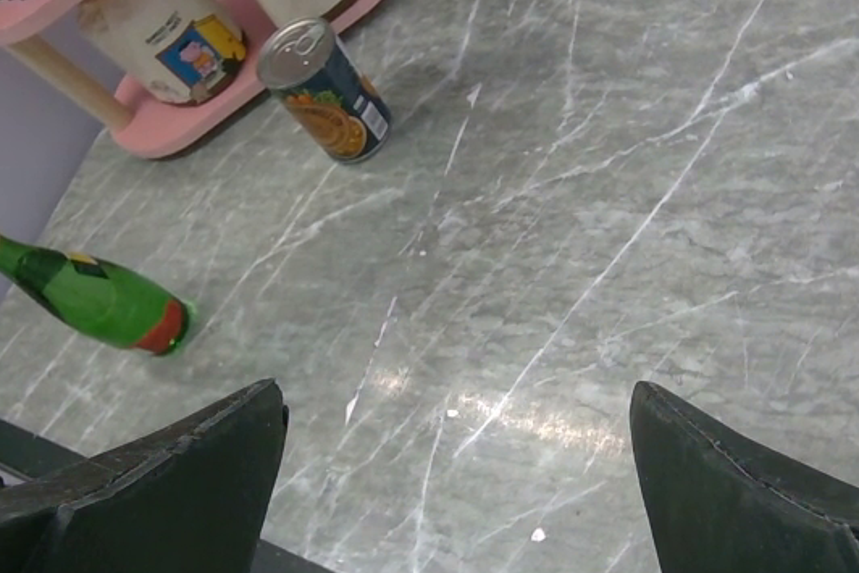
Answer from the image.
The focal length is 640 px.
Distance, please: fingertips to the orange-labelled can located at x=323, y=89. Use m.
It measures 0.440 metres.
